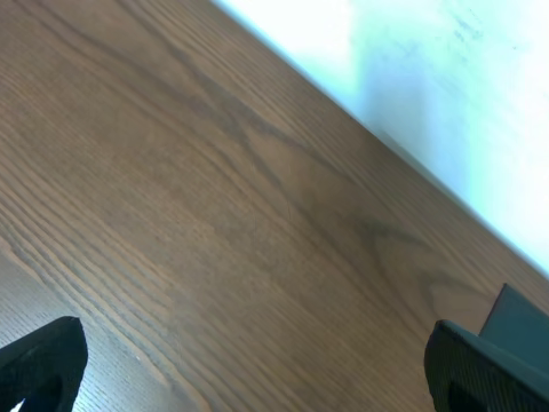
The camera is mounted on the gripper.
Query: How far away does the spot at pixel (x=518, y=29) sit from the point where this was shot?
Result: 0.296 meters
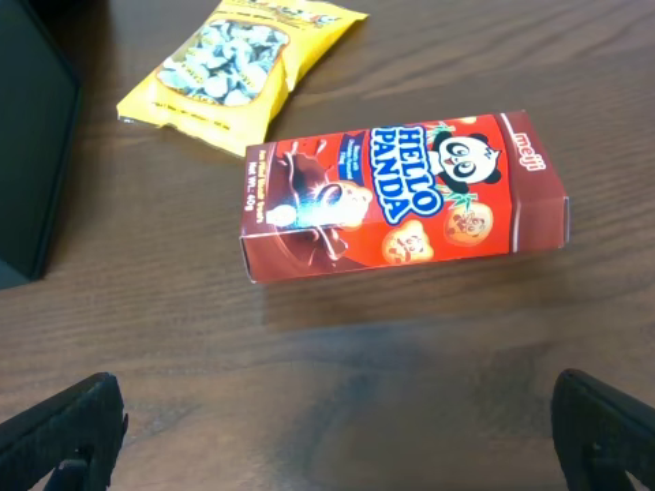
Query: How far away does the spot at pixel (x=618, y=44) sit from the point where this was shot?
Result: 0.289 meters
